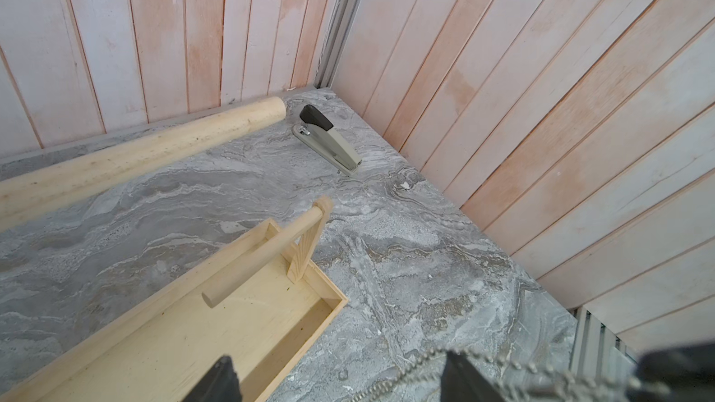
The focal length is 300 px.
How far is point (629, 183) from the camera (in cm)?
48.3
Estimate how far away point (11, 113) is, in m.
0.365
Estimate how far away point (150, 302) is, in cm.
30.3
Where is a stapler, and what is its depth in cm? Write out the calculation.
Location: (318, 134)
Endpoints: (299, 116), (357, 166)
Size in the image = sqrt((357 - 299)^2 + (166 - 116)^2) = 77 px
Physical size: about 14.0 cm
Depth = focal length * physical size / size in the image = 300 * 14.0 / 77 = 54.5 cm
